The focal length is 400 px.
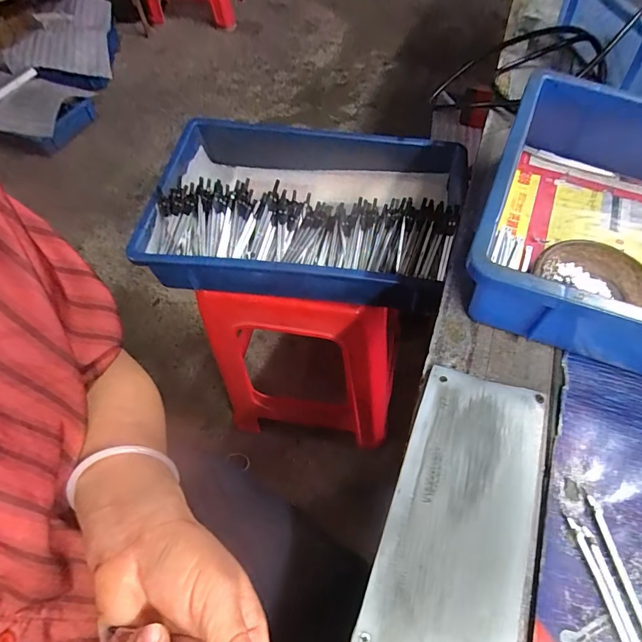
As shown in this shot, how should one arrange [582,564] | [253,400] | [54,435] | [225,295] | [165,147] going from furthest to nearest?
[165,147], [253,400], [225,295], [54,435], [582,564]

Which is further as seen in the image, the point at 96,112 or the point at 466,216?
the point at 96,112

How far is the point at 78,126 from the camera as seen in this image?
1.55 metres

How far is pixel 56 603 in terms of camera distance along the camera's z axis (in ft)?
0.88

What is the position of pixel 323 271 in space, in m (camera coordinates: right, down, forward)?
(0.008, -0.056, 0.508)

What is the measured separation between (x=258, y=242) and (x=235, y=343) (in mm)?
176

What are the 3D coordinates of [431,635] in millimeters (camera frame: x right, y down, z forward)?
(65, 186, 211)

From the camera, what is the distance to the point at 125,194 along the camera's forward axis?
1.38 meters

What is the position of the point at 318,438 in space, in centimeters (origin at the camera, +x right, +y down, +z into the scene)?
(0.0, 28.2, 93.5)

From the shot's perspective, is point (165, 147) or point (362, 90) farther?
point (362, 90)

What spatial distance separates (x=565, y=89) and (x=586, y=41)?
0.629ft

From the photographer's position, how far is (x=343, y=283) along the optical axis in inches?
20.36

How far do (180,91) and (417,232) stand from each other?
1.50 m

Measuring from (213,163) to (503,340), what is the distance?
561mm

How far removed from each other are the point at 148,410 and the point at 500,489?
279 millimetres

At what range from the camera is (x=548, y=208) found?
0.41m

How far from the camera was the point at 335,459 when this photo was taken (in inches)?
35.88

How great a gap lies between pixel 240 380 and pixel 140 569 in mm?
545

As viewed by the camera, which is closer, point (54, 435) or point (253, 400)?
point (54, 435)

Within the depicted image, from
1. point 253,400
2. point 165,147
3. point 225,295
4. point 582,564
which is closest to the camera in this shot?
point 582,564

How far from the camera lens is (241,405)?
848mm

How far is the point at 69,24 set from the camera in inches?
63.61

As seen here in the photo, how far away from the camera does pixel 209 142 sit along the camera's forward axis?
70.5 cm
